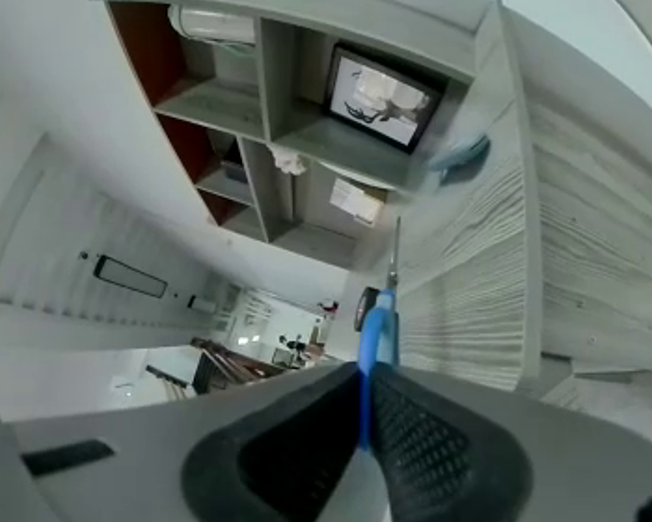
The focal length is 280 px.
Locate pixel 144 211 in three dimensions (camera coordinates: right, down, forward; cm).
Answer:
(-157.1, -38.6, 222.4)

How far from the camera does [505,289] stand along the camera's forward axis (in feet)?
0.423

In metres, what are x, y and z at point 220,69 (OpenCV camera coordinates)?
(-0.238, -0.399, 0.510)

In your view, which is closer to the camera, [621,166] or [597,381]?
[597,381]

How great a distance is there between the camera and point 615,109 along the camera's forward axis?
0.885 ft

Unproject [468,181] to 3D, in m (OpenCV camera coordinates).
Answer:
(0.119, -0.065, 0.210)

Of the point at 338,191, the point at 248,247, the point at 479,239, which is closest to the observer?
the point at 479,239

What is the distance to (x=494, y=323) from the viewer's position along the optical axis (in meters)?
0.131

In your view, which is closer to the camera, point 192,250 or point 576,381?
point 576,381

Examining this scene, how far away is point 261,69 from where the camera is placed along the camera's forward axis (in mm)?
340

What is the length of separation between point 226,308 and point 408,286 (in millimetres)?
4943

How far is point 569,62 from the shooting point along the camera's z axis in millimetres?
252

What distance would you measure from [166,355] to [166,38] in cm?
623.6

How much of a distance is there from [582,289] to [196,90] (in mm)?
730

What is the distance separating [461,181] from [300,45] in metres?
0.392

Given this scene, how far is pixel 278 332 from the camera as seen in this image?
470.5cm

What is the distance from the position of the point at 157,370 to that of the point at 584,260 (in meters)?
6.682

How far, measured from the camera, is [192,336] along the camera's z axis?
4625 millimetres

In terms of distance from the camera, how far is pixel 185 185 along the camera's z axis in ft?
4.239

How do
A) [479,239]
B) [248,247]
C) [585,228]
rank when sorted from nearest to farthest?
1. [479,239]
2. [585,228]
3. [248,247]

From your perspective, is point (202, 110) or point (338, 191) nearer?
point (202, 110)

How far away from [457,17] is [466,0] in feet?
0.091

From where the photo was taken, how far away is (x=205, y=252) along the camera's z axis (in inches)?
116.61
